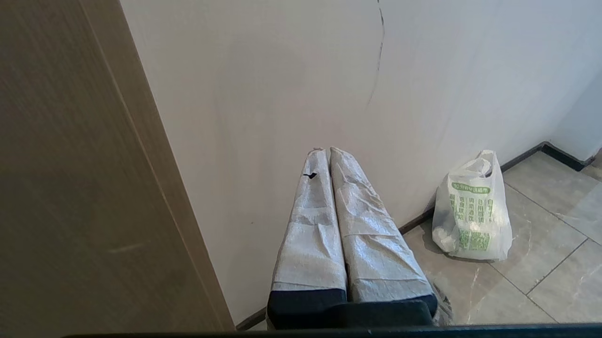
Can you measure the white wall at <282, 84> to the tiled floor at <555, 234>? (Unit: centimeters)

122.8

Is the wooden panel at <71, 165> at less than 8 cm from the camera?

no

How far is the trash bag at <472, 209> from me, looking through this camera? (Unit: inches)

38.6

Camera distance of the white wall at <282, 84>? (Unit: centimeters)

42.9

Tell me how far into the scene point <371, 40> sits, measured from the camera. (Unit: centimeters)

46.7

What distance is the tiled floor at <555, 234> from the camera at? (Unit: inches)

44.0

